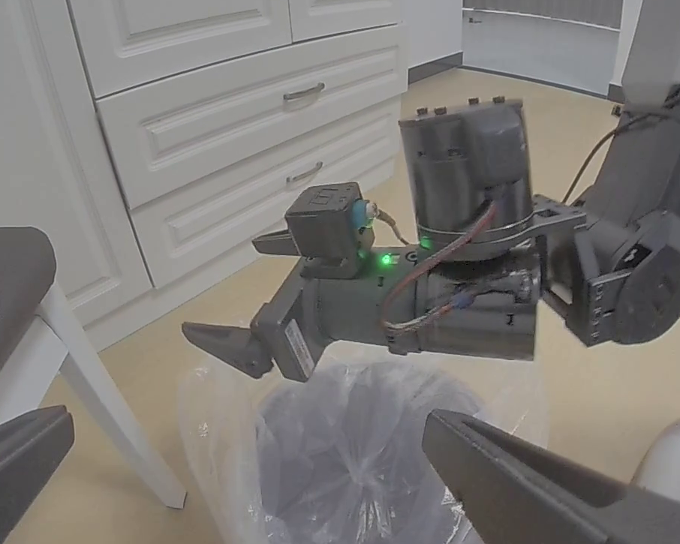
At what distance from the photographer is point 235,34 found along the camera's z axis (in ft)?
1.816

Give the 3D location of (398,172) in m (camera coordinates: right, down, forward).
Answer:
(0.185, -0.300, 1.190)

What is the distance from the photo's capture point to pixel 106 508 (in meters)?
0.439

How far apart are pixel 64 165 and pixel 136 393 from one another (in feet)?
1.291

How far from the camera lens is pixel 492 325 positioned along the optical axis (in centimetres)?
19.8

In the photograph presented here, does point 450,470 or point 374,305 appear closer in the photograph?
point 450,470

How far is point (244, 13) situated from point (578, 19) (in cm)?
615.8

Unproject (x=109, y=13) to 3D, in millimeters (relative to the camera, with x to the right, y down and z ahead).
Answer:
(-295, -349, 388)

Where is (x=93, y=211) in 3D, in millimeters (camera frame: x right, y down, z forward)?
(-369, -87, 504)

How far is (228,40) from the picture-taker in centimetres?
55.0

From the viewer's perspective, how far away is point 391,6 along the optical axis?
82.7 centimetres

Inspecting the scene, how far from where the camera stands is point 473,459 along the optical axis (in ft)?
0.269

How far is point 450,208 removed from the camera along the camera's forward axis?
181 millimetres

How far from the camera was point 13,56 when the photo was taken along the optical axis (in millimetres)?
319

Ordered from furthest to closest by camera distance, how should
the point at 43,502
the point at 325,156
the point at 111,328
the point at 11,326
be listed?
the point at 325,156, the point at 111,328, the point at 43,502, the point at 11,326

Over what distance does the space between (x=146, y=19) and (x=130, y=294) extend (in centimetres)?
46.6

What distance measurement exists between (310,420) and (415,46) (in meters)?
2.099

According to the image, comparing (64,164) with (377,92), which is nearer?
(64,164)

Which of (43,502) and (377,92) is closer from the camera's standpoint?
(43,502)

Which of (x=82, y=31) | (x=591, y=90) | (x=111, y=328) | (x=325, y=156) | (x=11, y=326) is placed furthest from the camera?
(x=591, y=90)

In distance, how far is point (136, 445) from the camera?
1.105 feet

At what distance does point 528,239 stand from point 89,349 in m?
0.303

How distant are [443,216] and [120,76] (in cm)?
50.0
